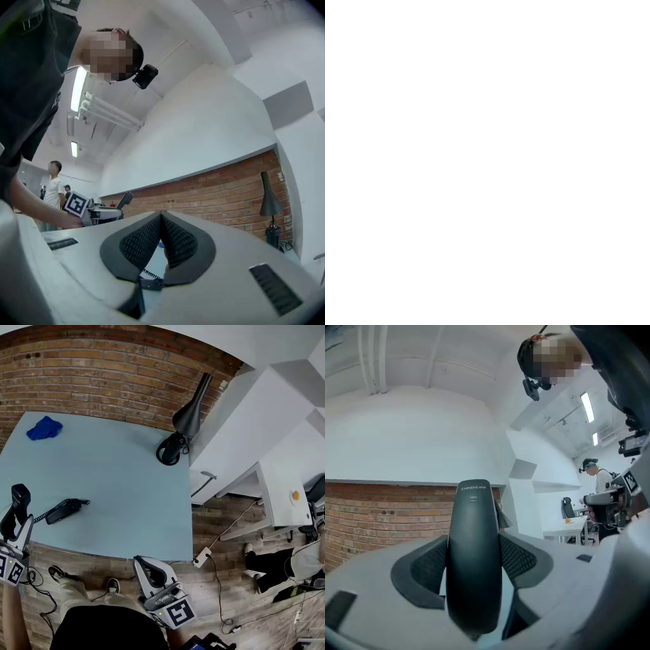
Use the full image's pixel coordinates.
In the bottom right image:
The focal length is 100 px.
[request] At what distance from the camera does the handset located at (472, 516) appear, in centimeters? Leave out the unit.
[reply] 9.4
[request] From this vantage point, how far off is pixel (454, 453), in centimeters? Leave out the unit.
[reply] 82.0
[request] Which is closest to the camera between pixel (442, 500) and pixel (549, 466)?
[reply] pixel (442, 500)
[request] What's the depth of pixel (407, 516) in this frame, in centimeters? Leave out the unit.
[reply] 57.7
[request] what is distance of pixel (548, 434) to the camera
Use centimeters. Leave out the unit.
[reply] 279.4
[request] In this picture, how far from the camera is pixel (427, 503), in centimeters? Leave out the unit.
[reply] 69.6
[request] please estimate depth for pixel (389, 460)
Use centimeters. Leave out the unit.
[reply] 49.2
